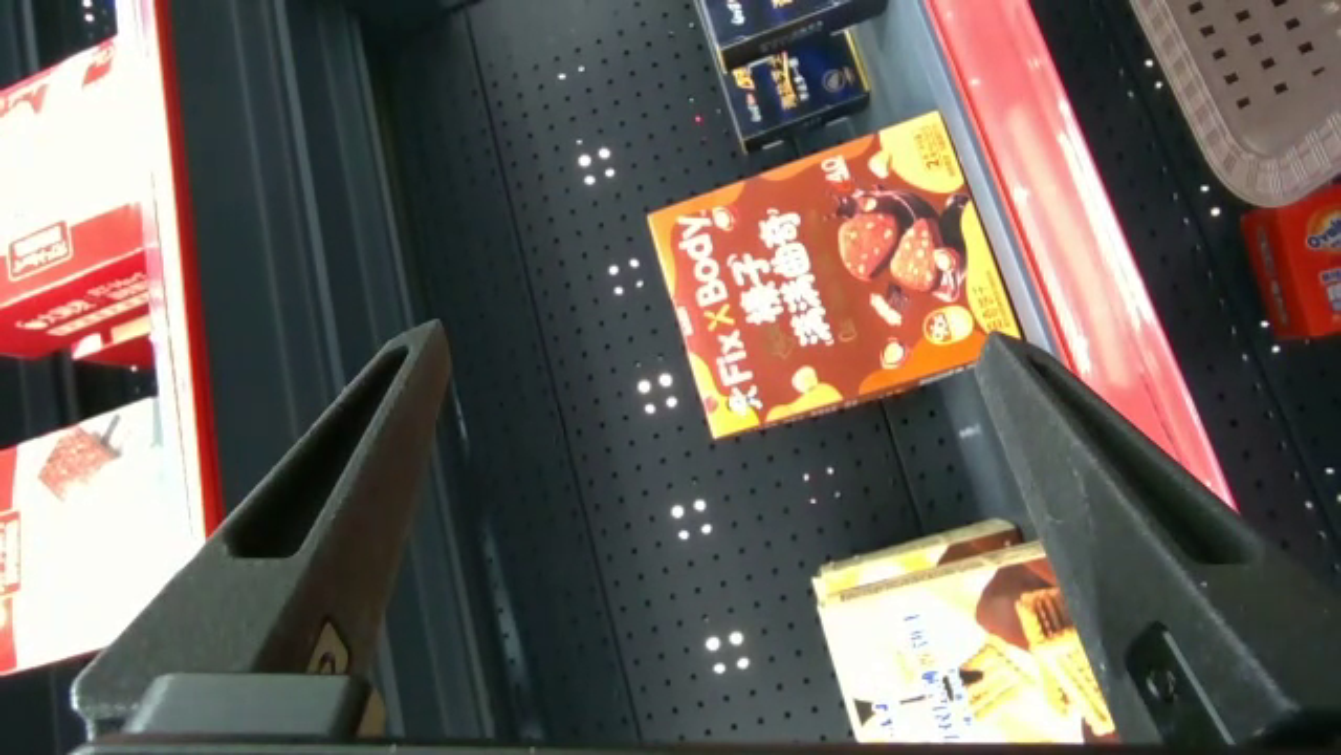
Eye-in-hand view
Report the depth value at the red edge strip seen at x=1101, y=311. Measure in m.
approximately 0.303 m
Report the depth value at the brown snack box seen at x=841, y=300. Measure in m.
approximately 0.370 m
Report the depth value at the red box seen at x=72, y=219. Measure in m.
approximately 0.478 m
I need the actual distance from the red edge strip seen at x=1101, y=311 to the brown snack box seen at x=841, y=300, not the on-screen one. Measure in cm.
approximately 12.1 cm
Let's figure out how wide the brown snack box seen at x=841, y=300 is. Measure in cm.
approximately 16.8 cm
